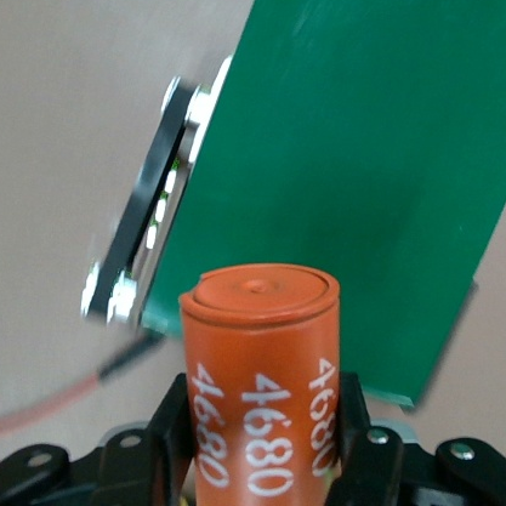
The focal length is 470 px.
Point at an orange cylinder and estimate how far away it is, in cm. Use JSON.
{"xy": [263, 385], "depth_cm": 11.6}
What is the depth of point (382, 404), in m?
0.321
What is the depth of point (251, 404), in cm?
11.6
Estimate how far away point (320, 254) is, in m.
0.229
